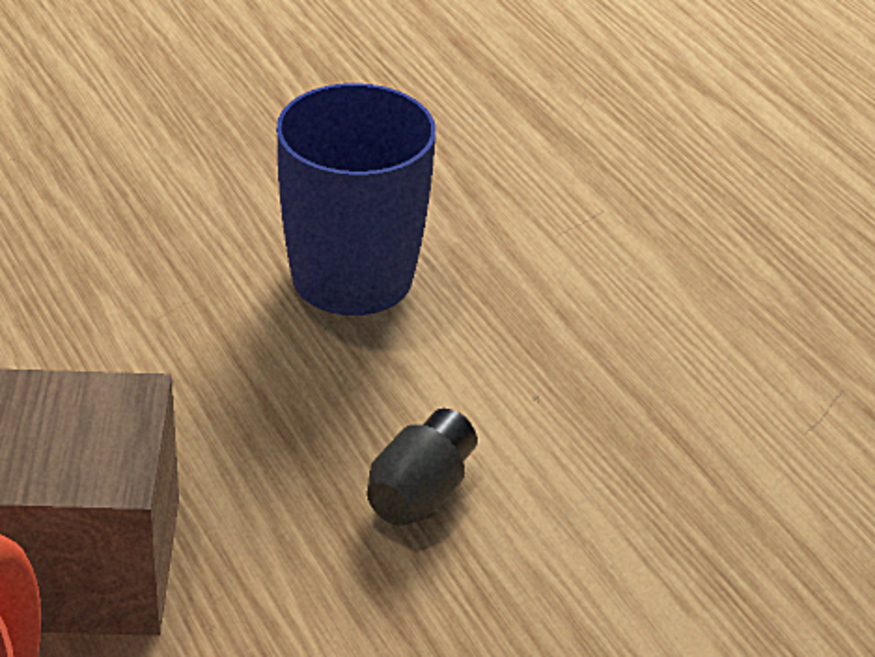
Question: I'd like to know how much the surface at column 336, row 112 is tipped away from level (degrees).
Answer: 89

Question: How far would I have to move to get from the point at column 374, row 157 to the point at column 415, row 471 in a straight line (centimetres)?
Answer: 12.2

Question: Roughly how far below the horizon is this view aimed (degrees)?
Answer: 41

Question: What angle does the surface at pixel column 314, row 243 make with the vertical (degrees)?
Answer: 5

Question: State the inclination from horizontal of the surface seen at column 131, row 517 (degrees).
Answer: 88

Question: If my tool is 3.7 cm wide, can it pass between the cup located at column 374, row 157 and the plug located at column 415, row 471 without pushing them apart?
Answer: Yes

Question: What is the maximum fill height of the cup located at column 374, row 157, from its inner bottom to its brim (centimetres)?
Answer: 4.7

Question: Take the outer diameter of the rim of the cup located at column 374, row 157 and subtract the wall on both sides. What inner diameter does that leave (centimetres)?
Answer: 4.3

